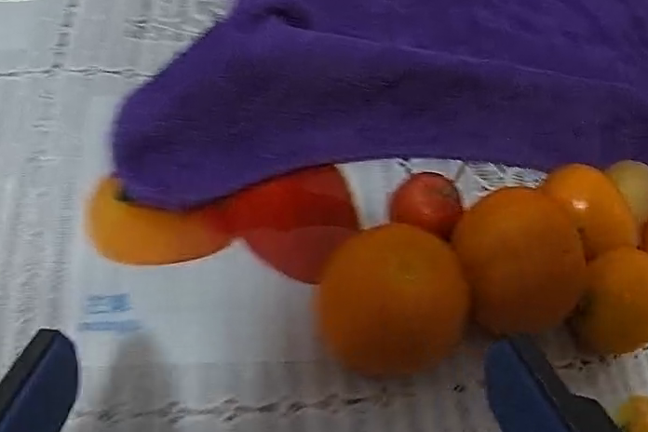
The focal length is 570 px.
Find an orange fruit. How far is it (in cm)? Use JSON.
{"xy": [392, 294], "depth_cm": 13.3}
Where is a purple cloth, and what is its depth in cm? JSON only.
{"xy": [423, 13], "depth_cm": 25.6}
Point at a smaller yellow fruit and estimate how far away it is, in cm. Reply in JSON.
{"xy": [641, 185], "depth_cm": 18.2}
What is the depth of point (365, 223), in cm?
17.9
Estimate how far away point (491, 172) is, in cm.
20.1
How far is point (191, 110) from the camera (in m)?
0.16
